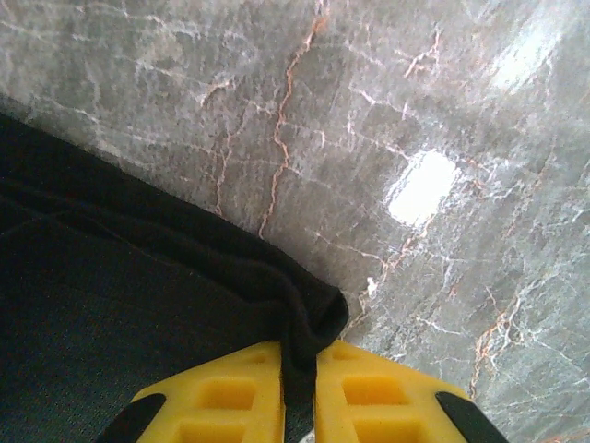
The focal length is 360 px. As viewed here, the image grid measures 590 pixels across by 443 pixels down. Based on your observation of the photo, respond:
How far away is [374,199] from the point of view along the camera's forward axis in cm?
8.0

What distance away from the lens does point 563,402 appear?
0.368ft

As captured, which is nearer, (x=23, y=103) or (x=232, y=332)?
(x=23, y=103)

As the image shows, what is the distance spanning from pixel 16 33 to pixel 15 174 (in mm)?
26

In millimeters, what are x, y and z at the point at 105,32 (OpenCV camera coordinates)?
(-34, -33, 64)

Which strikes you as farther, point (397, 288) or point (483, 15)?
point (397, 288)

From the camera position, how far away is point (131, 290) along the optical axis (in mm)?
80

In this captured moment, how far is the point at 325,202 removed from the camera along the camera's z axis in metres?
0.080

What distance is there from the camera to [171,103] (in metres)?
0.069

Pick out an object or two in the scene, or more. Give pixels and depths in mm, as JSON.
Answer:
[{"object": "black t-shirt", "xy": [111, 276], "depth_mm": 79}]

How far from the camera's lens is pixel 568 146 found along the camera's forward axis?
0.080 meters

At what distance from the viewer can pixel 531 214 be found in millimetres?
86

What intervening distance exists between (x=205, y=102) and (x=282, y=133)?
1.6cm

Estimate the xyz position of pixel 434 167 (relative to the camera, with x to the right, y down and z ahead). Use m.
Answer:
(0.030, -0.011, 0.079)

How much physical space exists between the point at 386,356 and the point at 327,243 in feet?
0.129

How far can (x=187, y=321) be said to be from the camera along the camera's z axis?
84mm

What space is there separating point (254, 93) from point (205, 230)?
0.031m
